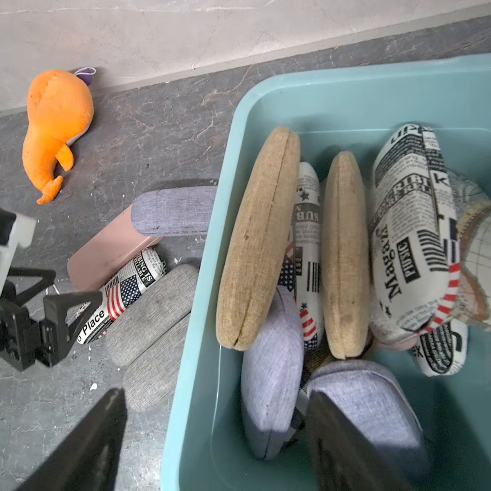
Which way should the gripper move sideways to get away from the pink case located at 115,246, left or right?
Right
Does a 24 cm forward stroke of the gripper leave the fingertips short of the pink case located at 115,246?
Yep
